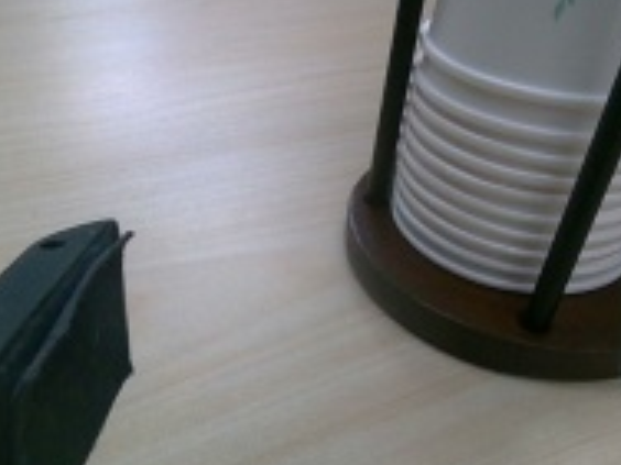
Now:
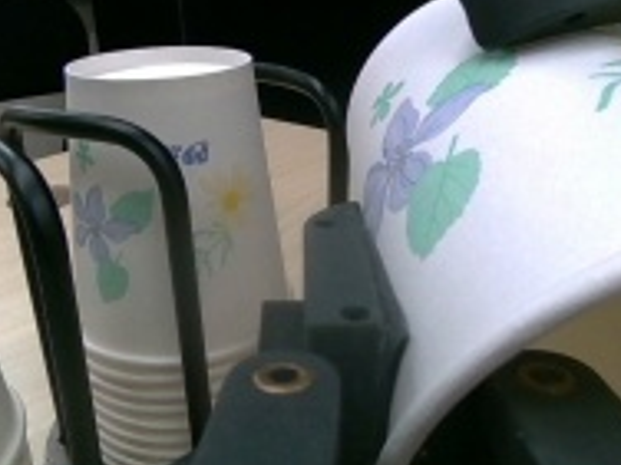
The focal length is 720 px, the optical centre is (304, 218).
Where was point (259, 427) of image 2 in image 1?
on the gripper
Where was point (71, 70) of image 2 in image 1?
out of view
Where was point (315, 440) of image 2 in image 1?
on the gripper
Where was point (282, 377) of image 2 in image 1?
on the gripper
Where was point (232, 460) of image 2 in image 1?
on the gripper
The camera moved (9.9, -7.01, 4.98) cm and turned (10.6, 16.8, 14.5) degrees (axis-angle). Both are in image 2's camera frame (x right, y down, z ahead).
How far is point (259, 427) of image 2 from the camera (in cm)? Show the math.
Match in image 1: it moves with the camera, so can't triangulate
Depth ≈ 6.2 cm
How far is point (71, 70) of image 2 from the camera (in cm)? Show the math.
Match in image 1: out of view, so can't triangulate
Depth ≈ 19.9 cm
